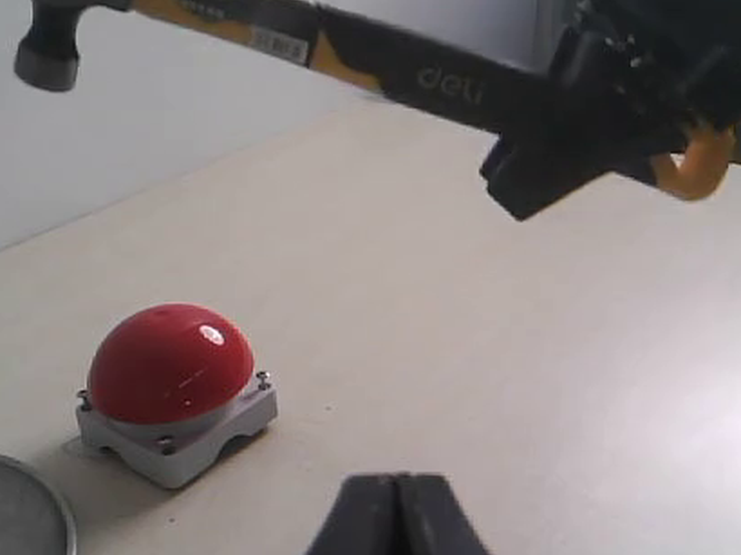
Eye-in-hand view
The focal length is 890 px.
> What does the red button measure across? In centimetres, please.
Roughly 8.7 cm
